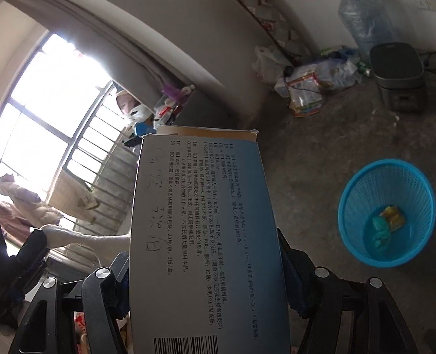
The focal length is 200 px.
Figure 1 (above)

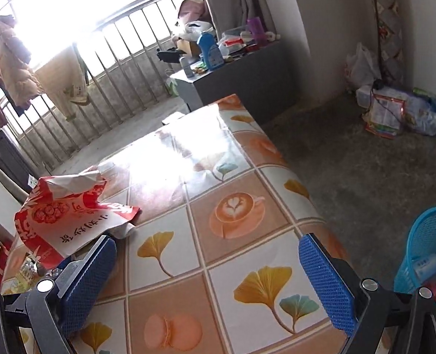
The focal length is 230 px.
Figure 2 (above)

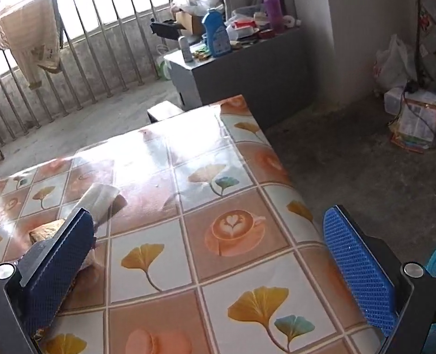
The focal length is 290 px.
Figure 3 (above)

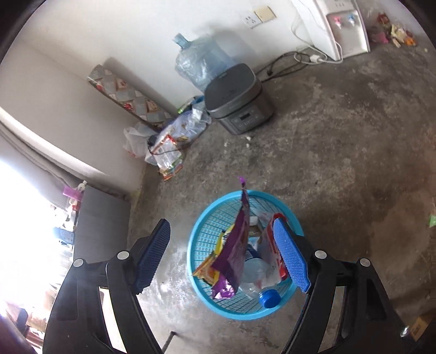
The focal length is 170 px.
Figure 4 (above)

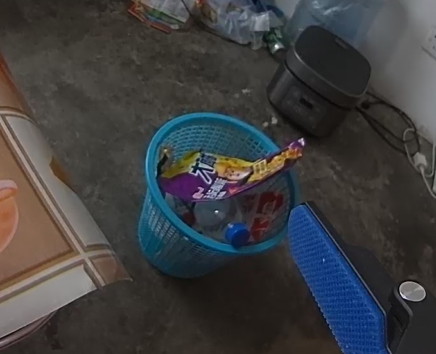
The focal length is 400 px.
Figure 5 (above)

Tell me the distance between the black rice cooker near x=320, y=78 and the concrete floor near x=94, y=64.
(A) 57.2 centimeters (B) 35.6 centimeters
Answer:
(A)
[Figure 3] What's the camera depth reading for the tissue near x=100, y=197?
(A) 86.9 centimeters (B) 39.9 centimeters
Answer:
(B)
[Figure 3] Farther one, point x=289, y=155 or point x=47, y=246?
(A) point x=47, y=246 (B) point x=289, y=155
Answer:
(B)
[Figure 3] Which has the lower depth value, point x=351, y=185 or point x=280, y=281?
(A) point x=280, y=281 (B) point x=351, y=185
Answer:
(A)
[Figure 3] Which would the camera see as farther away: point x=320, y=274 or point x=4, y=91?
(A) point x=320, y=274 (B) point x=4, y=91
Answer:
(B)
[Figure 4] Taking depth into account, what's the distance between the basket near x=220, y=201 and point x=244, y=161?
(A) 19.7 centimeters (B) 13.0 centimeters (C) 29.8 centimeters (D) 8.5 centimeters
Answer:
(C)
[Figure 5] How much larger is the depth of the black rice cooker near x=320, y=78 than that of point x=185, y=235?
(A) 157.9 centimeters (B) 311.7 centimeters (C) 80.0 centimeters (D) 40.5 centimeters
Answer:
(D)
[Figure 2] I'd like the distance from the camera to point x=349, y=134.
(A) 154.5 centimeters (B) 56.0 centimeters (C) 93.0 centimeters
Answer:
(C)
